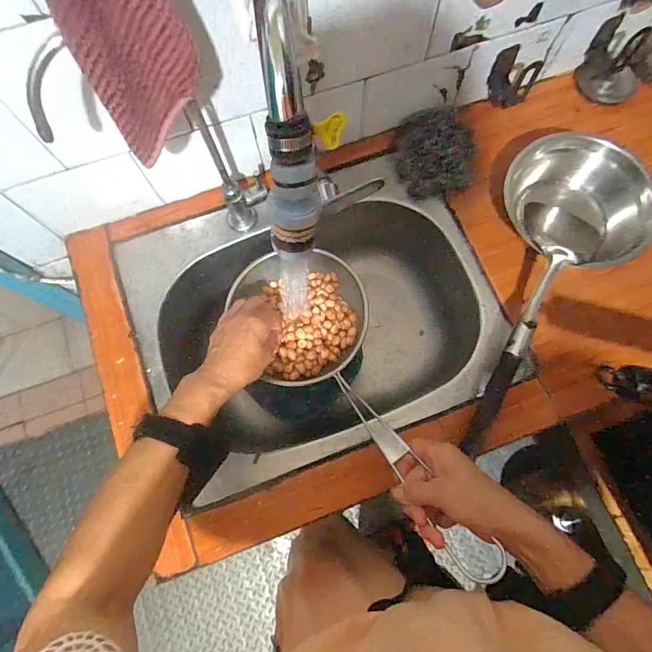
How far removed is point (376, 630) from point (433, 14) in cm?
60.6

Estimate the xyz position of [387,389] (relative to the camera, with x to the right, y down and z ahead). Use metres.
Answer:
(0.105, 0.109, 0.680)

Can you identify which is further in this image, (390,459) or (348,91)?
(348,91)

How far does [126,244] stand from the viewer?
21.85 inches

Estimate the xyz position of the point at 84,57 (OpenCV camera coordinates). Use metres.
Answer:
(-0.170, -0.189, 0.283)

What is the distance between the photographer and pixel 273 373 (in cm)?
48.1

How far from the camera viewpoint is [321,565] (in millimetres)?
556

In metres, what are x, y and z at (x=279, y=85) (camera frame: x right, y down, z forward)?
(-0.030, -0.155, 0.260)

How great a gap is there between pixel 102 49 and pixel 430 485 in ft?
1.403

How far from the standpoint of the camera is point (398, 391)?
2.214 feet

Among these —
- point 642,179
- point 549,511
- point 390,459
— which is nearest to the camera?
point 390,459

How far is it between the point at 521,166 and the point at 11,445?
1.481 metres

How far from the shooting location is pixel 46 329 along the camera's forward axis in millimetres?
1350

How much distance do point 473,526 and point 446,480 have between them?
4.1 centimetres

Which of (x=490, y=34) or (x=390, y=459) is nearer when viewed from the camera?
(x=390, y=459)

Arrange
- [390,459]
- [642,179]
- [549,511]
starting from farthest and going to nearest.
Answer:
[549,511], [642,179], [390,459]

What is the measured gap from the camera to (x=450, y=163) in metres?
0.556

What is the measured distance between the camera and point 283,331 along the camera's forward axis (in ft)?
1.612

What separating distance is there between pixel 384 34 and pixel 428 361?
18.05 inches

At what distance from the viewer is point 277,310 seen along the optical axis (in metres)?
0.507

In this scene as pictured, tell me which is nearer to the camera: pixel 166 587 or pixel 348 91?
pixel 348 91

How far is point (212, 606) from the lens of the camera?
1.117m

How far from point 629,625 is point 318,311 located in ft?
1.269
